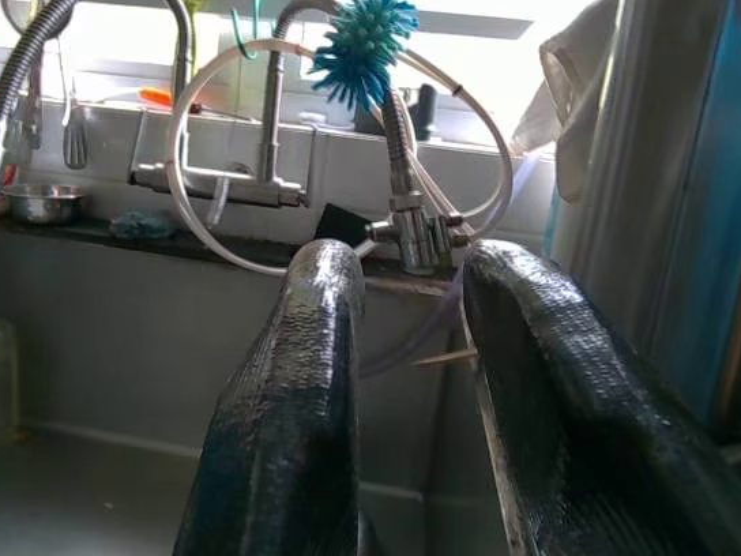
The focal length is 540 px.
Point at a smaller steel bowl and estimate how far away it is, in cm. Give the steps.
Position in the image: (34, 202)
Endpoints: (10, 204), (79, 204)
Size in pixels = 79 - 10 = 69 px
True size ≈ 7.1 cm
Distance = focal length × true size / size in pixels = 540 × 7.1 / 69 = 55.6 cm
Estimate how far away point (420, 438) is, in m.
0.544
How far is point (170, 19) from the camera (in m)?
0.614
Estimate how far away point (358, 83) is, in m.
0.373
